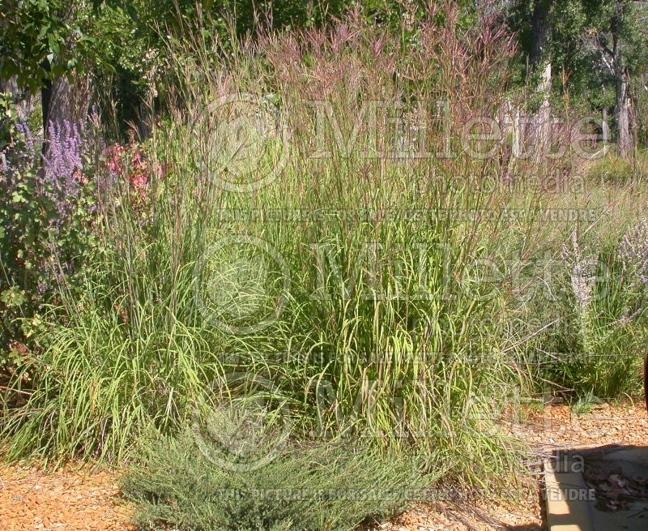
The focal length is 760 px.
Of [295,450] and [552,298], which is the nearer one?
[295,450]

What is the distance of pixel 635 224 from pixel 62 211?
4048 mm

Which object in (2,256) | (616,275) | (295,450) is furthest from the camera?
(616,275)

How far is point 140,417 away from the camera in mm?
3838

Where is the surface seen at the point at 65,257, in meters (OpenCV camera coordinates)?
(-1.51, -0.05, 4.42)

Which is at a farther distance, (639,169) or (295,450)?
(639,169)

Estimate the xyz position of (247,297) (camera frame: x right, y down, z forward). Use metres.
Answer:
(-0.43, 0.18, 4.20)

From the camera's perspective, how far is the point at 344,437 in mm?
3693

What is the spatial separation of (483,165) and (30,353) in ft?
8.64

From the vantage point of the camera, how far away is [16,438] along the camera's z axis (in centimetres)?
402

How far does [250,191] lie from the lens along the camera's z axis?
4605 mm

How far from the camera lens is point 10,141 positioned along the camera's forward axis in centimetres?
441

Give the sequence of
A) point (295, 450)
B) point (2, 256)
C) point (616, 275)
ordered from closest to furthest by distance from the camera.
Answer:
point (295, 450)
point (2, 256)
point (616, 275)

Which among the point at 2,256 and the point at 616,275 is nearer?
the point at 2,256

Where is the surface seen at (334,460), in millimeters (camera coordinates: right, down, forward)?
(49, 871, 3393)

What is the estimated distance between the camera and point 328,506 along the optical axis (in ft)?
10.6

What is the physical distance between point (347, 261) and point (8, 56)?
3373mm

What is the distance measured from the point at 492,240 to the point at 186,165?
164 centimetres

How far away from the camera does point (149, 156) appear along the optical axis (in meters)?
4.16

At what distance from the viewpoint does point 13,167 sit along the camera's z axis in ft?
14.1

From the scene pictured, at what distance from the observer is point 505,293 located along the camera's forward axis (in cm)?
374

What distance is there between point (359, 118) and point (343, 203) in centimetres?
42

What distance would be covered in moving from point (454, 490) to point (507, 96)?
2141mm
